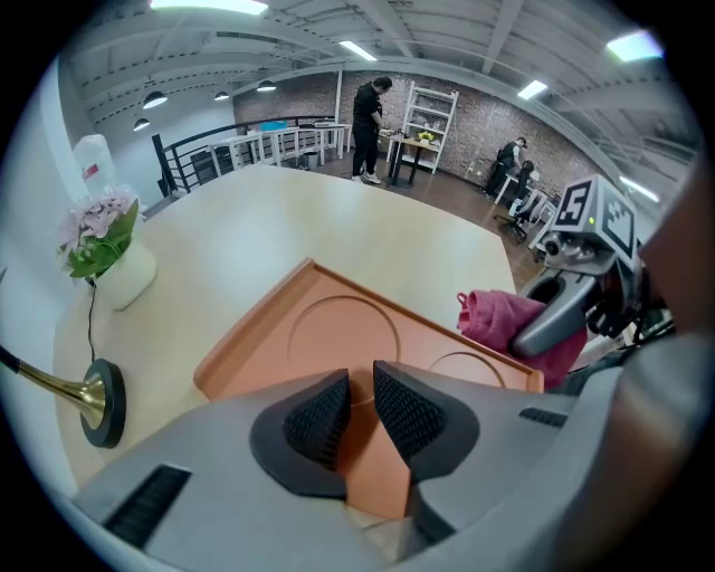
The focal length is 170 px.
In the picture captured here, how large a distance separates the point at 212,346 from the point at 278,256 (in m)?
0.17

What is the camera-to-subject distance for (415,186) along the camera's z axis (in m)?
2.83

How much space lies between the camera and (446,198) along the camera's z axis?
268.7cm

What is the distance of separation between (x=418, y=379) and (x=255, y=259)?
0.28 metres

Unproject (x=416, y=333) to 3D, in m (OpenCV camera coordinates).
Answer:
(0.045, 0.040, 0.126)

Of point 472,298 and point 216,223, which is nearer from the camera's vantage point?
point 472,298

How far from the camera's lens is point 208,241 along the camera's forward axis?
26.7 cm

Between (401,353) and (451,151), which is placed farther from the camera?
(451,151)

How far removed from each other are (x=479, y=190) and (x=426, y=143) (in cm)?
271.2

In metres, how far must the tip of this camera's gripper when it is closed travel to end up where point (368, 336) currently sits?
0.02

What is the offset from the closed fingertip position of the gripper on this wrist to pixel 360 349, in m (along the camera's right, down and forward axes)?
(-0.007, -0.006, 0.005)

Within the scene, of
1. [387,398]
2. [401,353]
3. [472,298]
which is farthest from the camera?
[472,298]

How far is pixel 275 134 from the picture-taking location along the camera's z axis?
212.6 cm

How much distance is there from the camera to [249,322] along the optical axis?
0.357ft

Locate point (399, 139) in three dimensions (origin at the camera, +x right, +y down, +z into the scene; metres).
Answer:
(0.605, -2.175, 2.055)

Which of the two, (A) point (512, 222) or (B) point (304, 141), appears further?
(B) point (304, 141)

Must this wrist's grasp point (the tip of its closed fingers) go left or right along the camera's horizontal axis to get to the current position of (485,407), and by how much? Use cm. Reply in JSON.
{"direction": "right", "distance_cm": 4.0}

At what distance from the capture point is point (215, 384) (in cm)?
8.2

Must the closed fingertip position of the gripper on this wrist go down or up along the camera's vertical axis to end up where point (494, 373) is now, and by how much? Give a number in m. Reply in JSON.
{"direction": "down", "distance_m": 0.022}

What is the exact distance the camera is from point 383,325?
0.419 feet

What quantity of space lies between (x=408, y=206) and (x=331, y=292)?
15.47 inches

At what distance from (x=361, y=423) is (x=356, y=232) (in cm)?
30.2

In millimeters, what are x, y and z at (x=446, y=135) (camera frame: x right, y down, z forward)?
(2118, -3592, 3050)

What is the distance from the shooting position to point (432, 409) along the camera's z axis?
57 millimetres

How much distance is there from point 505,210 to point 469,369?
477.4 centimetres

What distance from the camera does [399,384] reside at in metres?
0.08

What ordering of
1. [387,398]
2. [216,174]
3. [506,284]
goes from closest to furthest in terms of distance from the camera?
[387,398], [506,284], [216,174]
